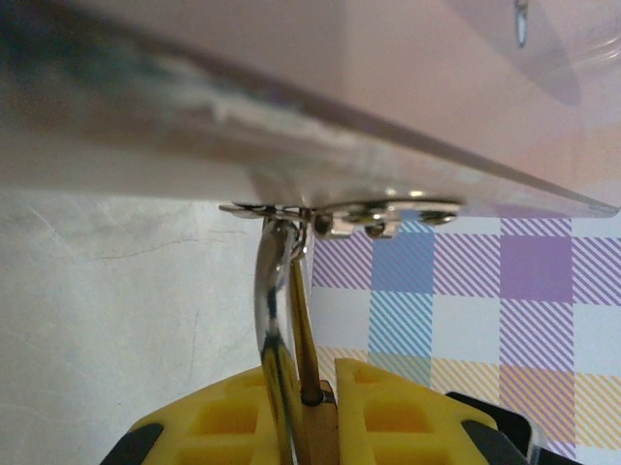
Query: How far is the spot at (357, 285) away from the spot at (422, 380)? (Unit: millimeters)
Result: ~160 millimetres
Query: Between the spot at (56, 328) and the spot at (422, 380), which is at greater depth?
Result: the spot at (422, 380)
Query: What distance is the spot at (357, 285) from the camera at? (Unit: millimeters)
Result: ~570 millimetres
